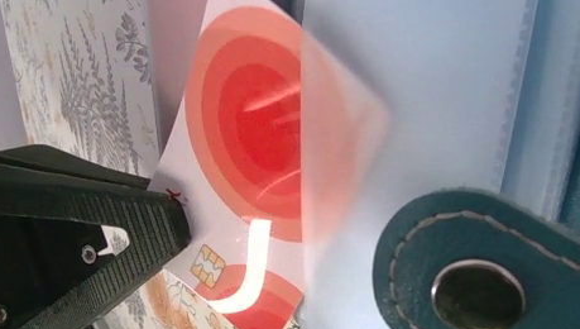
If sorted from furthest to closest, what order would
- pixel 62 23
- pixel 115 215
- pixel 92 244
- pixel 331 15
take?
pixel 62 23 > pixel 92 244 > pixel 115 215 > pixel 331 15

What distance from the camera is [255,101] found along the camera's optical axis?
0.123 m

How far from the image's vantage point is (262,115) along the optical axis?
123mm

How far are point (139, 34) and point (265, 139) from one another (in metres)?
0.124

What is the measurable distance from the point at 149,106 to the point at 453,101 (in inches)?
6.95

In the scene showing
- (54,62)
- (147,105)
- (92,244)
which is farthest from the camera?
(54,62)

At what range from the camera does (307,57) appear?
0.106m

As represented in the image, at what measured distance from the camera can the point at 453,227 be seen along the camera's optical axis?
0.196 feet

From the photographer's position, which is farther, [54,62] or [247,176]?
[54,62]

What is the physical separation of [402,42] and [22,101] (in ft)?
1.712

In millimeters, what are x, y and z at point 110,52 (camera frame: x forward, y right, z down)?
(263, -83, -52)

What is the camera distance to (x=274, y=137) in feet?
0.401

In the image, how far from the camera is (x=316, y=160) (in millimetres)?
111

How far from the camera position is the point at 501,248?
0.059m

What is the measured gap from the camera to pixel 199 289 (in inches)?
6.04

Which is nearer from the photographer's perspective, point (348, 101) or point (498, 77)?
point (498, 77)

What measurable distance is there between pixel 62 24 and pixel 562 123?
1.047ft

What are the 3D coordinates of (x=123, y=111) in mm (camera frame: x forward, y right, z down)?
(266, -79, -25)

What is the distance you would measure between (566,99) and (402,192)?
0.105 ft

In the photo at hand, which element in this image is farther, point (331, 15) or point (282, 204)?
point (282, 204)

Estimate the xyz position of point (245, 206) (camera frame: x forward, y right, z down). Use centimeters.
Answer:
(13.4, -1.1, 1.0)

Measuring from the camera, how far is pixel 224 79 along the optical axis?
0.419 ft

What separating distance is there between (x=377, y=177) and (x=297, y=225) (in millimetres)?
33
